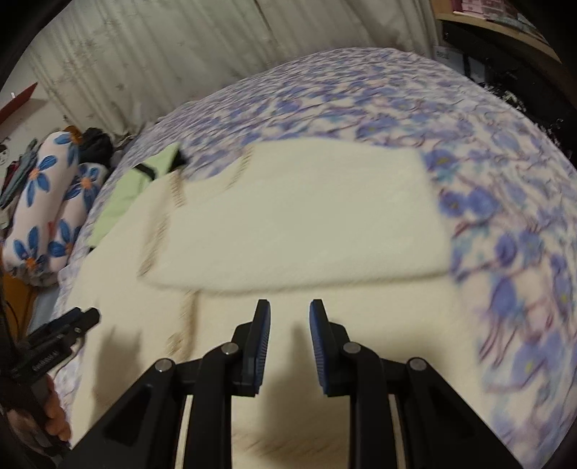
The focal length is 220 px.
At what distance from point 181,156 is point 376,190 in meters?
0.458

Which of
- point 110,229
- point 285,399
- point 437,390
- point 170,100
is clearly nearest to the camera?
point 437,390

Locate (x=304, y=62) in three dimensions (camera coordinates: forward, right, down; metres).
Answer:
(0.699, 0.066, -0.799)

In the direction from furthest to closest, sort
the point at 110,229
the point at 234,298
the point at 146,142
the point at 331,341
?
the point at 146,142 > the point at 110,229 > the point at 234,298 > the point at 331,341

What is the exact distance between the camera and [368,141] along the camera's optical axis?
0.966 ft

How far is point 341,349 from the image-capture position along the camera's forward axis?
0.078 m

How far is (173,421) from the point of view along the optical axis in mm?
47

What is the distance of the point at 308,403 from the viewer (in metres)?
0.135

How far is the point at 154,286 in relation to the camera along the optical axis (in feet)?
0.825

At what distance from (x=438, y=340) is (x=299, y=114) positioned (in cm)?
45.4

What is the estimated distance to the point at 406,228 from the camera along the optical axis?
0.180 meters

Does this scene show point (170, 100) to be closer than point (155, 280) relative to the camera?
No

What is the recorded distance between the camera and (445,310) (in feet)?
0.447

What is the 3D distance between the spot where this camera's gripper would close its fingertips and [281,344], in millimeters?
56

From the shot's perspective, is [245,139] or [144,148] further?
[144,148]

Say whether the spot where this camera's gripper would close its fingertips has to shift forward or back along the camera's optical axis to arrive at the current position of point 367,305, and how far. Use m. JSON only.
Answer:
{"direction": "forward", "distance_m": 0.034}

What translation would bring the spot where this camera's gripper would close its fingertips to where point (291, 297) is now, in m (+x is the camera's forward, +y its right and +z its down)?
(0.060, 0.001, 0.006)

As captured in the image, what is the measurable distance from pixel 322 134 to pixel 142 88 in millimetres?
1346

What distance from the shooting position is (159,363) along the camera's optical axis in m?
0.064

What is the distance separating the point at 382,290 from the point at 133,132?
1.618 metres

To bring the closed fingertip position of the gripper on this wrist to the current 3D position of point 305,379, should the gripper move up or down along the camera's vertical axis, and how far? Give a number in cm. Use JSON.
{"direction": "down", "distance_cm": 6.3}

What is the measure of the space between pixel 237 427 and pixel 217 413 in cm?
14.1

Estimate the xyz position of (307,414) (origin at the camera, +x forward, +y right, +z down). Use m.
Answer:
(0.130, 0.014, 0.124)

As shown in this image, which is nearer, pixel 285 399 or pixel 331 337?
pixel 331 337

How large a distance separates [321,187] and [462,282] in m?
0.184

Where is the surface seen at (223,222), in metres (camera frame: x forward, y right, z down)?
(0.270, -0.084, -0.033)

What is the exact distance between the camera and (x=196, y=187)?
1.209 feet
